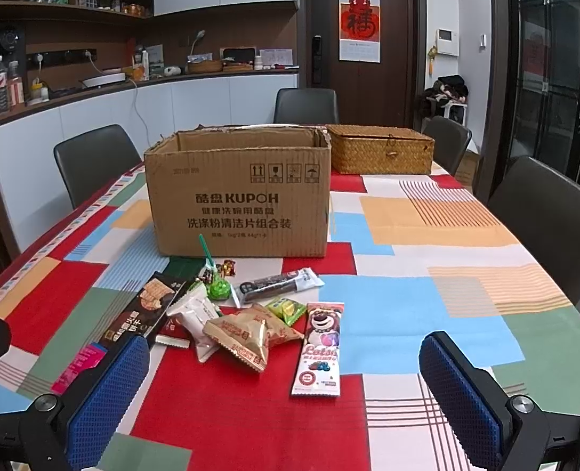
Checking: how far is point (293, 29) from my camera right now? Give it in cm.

208.1

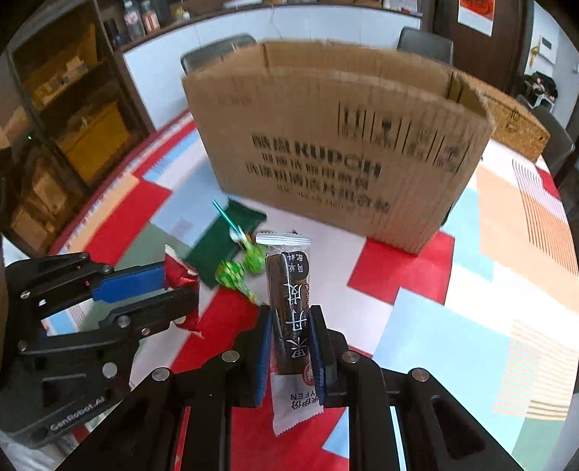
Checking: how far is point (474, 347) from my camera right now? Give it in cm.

15.3

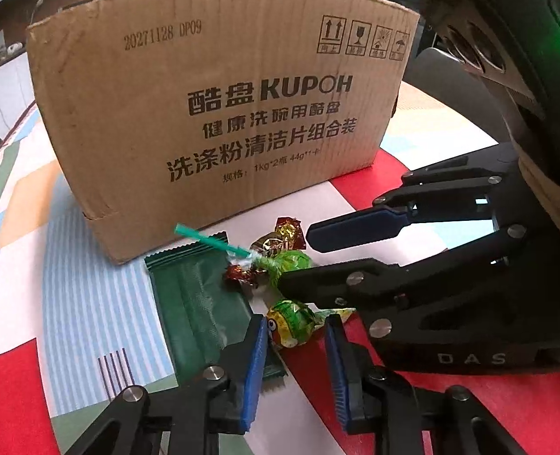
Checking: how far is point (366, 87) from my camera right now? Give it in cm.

16.2

